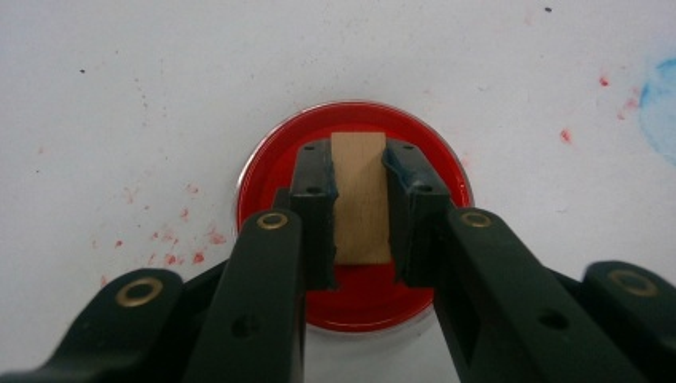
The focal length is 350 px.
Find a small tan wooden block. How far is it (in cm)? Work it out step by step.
Location: (359, 208)
Edges: (358, 132), (362, 264)
Apparent size = √((362 − 358)² + (264 − 132)²) = 132 px
Actual size ≈ 3.8 cm
Depth = focal length × actual size ÷ apparent size = 350 × 3.8 ÷ 132 = 10.1 cm
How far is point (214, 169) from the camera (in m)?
0.13
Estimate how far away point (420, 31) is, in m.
0.14
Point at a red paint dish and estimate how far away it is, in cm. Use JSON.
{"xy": [372, 304], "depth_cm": 10.6}
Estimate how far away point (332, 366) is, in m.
0.11
